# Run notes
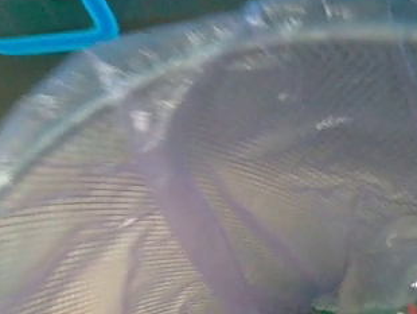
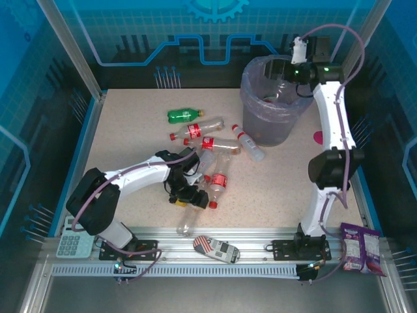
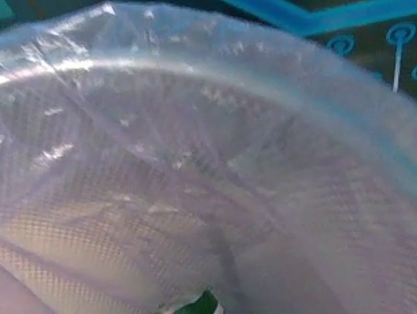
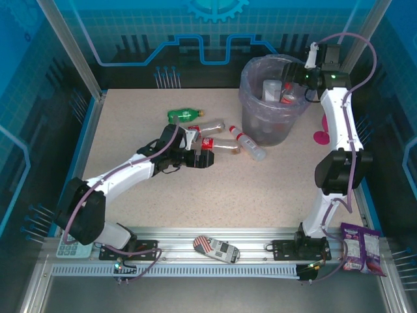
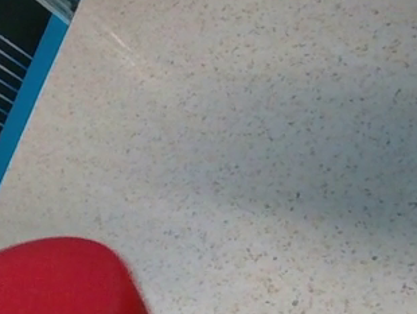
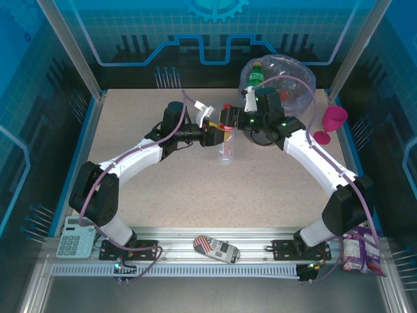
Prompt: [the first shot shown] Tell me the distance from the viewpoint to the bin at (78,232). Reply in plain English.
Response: 20.3 cm or so.

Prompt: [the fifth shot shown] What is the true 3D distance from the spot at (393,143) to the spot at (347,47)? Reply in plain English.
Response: Estimated: 10.2 cm.

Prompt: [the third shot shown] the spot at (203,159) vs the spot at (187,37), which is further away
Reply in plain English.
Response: The spot at (203,159) is further.

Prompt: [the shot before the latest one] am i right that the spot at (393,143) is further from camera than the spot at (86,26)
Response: No.

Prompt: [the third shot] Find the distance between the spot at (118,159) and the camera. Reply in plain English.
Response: Maybe 20.3 cm.

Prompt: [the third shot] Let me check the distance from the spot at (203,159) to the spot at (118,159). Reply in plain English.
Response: I get 3.7 cm.

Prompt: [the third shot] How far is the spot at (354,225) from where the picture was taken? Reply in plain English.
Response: About 15.4 cm.

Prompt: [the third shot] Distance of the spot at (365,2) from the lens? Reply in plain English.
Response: Estimated at 32.8 cm.

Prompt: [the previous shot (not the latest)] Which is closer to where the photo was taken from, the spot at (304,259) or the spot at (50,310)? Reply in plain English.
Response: The spot at (50,310), it seems.

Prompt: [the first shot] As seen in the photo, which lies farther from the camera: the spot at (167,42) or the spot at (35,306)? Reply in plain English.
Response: the spot at (35,306)

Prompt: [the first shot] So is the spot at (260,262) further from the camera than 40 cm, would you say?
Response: No.

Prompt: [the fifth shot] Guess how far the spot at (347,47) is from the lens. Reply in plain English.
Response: Depth: 44.7 cm.

